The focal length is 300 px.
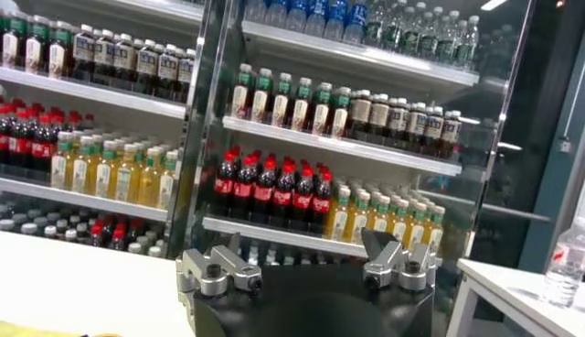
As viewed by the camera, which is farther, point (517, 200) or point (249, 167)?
point (517, 200)

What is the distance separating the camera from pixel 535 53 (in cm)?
184.1

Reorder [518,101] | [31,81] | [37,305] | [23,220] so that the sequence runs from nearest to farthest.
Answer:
[37,305], [31,81], [23,220], [518,101]

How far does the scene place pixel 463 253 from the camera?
39.98 inches

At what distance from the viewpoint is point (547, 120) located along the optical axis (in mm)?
1883

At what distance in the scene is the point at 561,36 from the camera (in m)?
1.831

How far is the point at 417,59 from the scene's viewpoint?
1.095 m

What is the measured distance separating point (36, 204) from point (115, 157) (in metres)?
0.466

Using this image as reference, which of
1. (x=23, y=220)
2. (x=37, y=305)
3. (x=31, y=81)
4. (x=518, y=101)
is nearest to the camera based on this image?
(x=37, y=305)

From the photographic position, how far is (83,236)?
1.067 m

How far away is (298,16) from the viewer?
106.3 centimetres

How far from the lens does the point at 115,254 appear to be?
1.729ft

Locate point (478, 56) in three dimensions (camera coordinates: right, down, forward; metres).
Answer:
(0.680, -0.430, 1.120)

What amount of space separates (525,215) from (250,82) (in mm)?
1908

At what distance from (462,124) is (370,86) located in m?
0.393

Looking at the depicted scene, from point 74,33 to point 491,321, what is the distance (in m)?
2.708

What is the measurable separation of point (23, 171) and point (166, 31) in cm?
69.7

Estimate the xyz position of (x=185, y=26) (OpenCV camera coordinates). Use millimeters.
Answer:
(-399, -525, 1086)

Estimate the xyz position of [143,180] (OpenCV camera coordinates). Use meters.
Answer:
(-0.529, 0.030, 1.044)

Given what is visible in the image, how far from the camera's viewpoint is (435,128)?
1.105m

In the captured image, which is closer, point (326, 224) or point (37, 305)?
point (37, 305)

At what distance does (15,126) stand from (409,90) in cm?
146.0
